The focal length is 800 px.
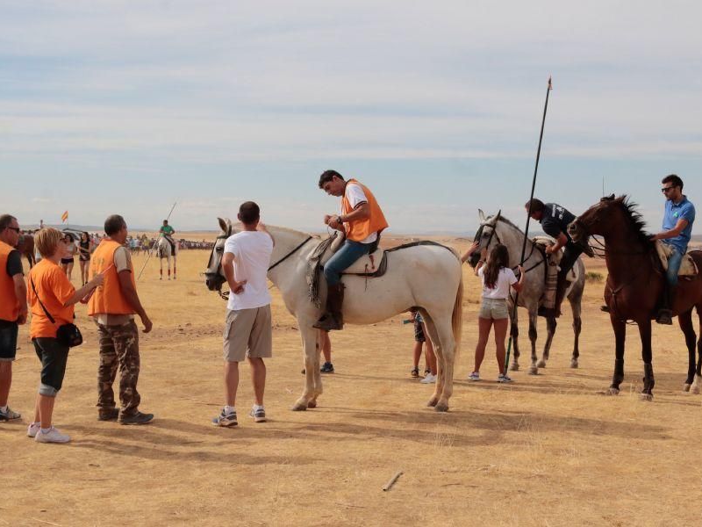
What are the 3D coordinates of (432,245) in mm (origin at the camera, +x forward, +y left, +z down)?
(10035, -1019, -226)

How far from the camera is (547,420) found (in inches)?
365

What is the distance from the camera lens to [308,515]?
19.1 feet

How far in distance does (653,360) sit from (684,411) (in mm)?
5200

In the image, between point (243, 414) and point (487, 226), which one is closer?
point (243, 414)

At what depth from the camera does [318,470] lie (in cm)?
700

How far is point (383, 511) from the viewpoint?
19.4ft

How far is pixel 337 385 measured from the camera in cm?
1165

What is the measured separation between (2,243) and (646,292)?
8099 millimetres

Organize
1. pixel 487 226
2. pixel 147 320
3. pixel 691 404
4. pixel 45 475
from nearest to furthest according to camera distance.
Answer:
1. pixel 45 475
2. pixel 147 320
3. pixel 691 404
4. pixel 487 226

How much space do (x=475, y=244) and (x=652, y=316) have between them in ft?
8.98

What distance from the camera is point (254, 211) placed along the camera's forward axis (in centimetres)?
851

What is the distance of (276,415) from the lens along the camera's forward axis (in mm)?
9392

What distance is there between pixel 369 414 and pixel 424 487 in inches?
120

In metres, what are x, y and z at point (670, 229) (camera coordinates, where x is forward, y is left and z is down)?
(11.28, -4.49, -0.47)

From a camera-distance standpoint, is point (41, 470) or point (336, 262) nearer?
point (41, 470)

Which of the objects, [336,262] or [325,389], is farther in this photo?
[325,389]

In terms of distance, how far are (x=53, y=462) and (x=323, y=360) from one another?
274 inches

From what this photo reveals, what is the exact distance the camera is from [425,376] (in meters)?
12.0

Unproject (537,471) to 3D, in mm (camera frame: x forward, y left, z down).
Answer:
(7026, -1635, 1820)

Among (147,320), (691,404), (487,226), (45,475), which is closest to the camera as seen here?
(45,475)

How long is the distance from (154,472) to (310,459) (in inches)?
55.0

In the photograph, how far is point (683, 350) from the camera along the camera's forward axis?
52.9 feet
